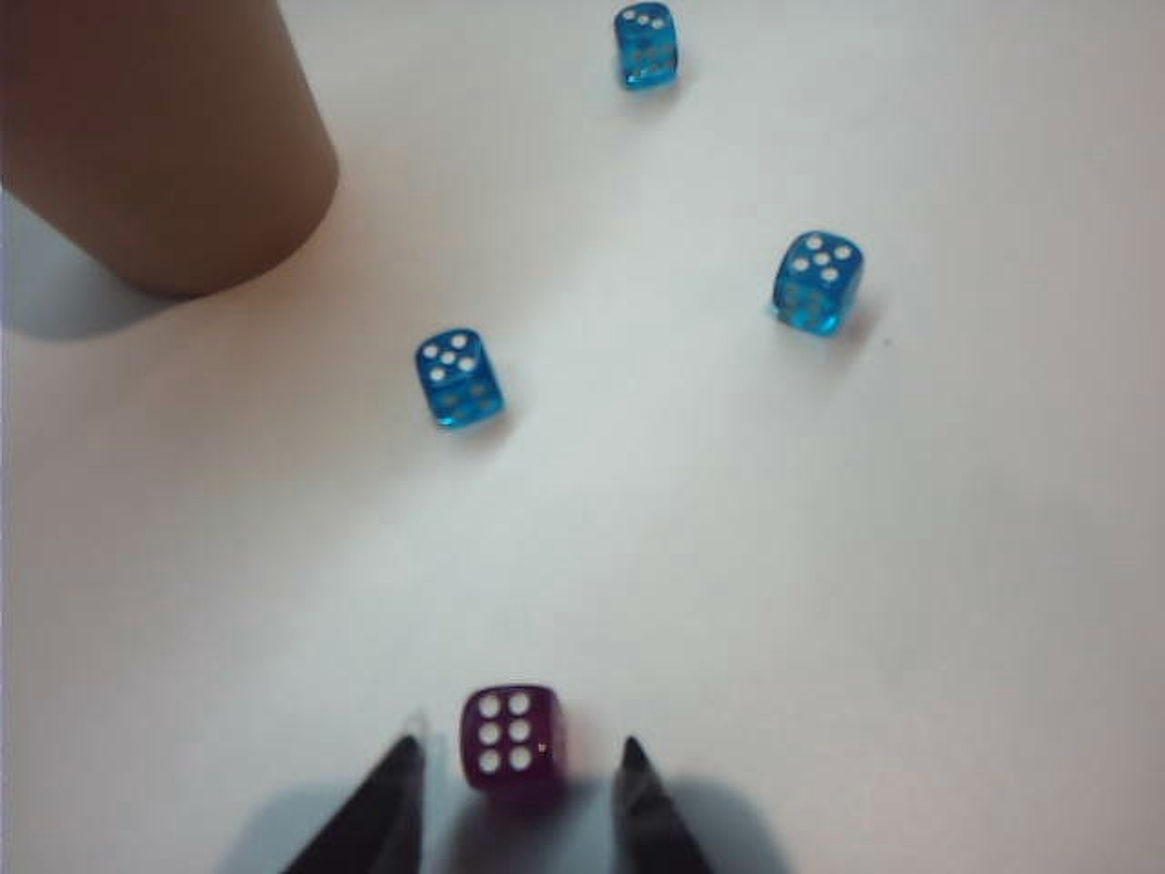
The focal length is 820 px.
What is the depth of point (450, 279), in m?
0.158
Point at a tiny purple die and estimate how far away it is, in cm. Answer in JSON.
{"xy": [512, 723], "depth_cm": 10.5}
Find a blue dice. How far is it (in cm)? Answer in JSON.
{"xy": [455, 372], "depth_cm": 13.2}
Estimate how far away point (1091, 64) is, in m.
0.160
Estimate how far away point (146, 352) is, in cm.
15.9
